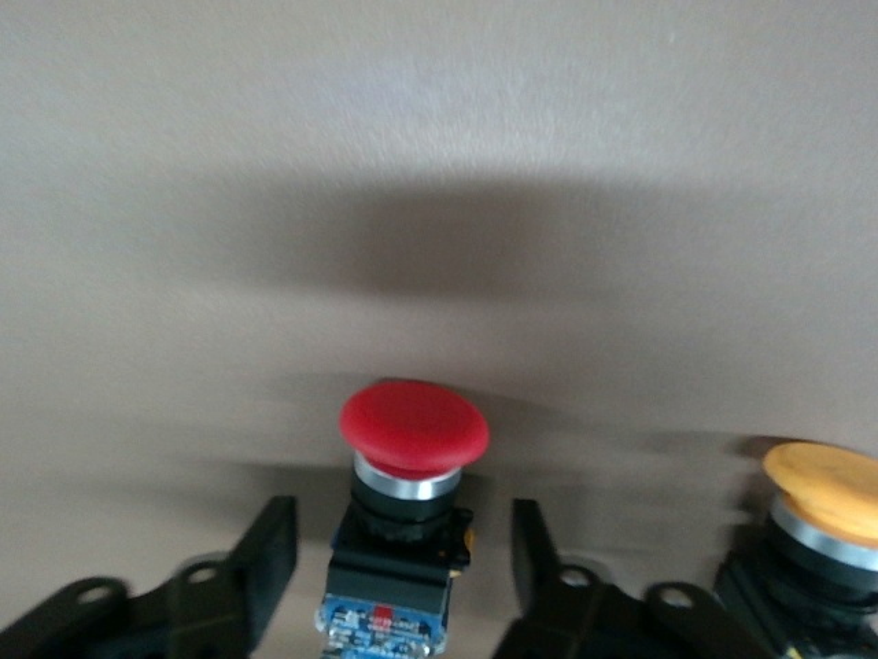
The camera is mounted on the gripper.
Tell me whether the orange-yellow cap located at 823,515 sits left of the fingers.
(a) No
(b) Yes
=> a
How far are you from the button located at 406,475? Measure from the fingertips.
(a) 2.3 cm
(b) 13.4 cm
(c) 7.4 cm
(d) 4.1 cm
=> d
